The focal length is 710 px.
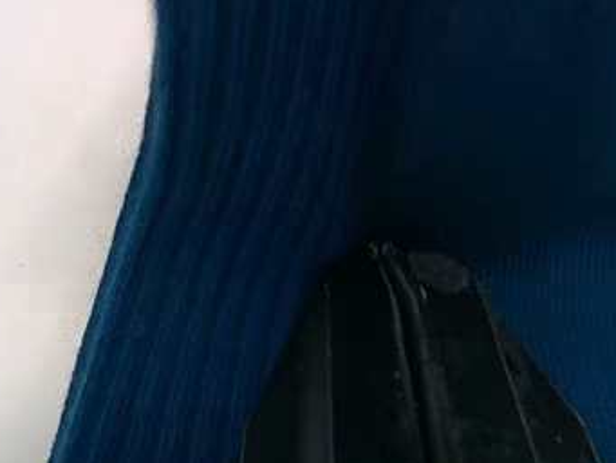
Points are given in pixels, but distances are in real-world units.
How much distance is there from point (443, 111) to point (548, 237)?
0.026 m

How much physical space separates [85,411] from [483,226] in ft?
0.174

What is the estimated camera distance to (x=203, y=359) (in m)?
0.076

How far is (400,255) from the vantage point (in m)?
0.083

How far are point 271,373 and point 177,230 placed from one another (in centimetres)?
1.9

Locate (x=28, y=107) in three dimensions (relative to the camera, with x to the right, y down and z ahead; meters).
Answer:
(-0.053, -0.023, 0.133)

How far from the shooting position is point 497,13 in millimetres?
75

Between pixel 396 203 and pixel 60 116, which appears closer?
pixel 396 203

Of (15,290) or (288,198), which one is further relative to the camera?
(15,290)

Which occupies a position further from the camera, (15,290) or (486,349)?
(15,290)

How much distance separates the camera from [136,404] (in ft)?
0.237

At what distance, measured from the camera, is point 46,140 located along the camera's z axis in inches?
5.05

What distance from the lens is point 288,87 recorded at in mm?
69

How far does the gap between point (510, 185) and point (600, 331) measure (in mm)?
24

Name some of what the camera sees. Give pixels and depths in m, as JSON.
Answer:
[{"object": "ribbed fabric", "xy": [461, 33], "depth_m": 0.076}]

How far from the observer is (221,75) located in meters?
0.066

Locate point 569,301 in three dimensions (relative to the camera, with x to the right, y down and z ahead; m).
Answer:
(0.035, 0.009, 0.096)

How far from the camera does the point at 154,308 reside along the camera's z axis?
2.95 inches
